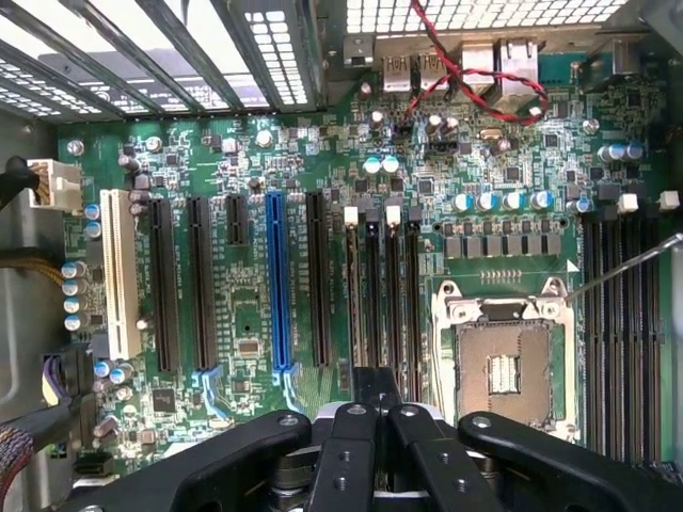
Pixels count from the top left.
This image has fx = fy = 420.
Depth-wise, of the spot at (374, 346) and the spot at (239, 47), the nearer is the spot at (239, 47).
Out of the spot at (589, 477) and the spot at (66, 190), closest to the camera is the spot at (589, 477).
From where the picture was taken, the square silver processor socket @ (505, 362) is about 22.2 cm away.
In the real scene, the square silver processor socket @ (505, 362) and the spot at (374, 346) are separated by 7.0 cm, point to point.
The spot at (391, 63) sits 20.1 cm from the camera.
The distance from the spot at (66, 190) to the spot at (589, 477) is 23.7 cm.
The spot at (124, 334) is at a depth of 21.0 cm.
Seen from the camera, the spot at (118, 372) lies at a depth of 21.7 cm.
